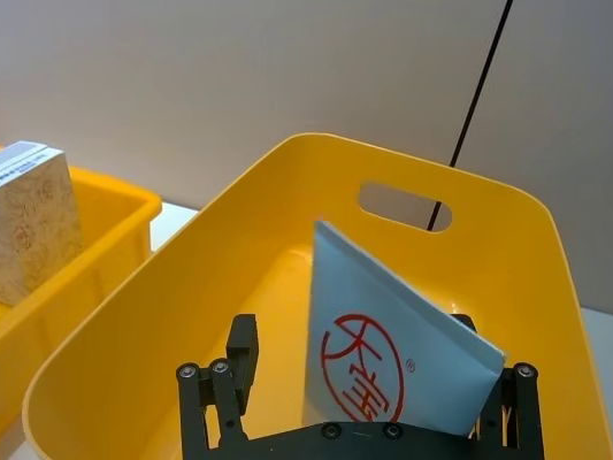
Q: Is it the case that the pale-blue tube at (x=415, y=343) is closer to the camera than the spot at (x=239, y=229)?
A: yes
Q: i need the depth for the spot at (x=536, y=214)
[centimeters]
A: Estimated at 31.9 cm.
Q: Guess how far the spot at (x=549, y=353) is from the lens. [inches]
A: 9.5 in or so.
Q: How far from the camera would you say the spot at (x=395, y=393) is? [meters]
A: 0.134 m from the camera.
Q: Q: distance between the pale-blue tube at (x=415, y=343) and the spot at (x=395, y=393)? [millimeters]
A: Estimated: 20 mm.
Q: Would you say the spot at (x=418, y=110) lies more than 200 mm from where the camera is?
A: yes
